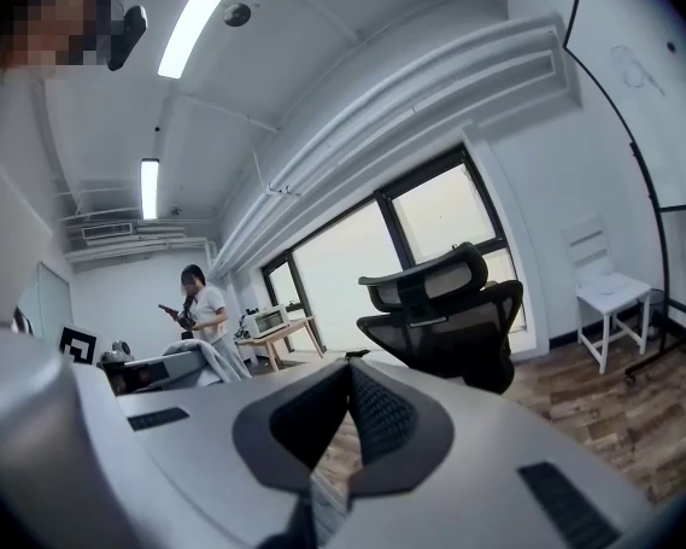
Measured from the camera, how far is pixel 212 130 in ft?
5.329

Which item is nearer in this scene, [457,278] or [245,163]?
[457,278]

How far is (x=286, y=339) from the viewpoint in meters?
3.175

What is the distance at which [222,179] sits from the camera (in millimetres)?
2510

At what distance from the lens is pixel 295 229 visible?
2.139m

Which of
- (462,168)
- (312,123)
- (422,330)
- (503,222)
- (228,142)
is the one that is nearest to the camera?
(422,330)

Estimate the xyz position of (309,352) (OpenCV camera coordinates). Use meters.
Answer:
(-0.550, 1.272, 2.812)

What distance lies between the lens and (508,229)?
990 millimetres

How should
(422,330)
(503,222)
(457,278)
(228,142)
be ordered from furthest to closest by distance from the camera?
(228,142)
(503,222)
(422,330)
(457,278)

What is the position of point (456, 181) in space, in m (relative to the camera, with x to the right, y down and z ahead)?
(0.982, -0.805, 1.314)

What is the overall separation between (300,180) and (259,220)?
2.486 ft

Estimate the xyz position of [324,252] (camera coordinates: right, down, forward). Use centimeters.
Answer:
(-23.6, -28.2, 234.8)

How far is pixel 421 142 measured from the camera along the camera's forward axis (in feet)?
3.787

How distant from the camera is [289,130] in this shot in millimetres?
1770

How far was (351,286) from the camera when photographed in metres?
2.181

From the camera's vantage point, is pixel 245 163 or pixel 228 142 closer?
pixel 228 142

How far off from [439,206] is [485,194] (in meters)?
0.406

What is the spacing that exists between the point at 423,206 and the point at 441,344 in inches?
54.40

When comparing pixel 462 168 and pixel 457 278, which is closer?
pixel 457 278

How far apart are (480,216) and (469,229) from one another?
0.484 ft

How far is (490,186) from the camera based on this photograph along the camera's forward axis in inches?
39.77

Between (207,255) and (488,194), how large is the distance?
4249mm

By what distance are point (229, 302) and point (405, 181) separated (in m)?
3.683
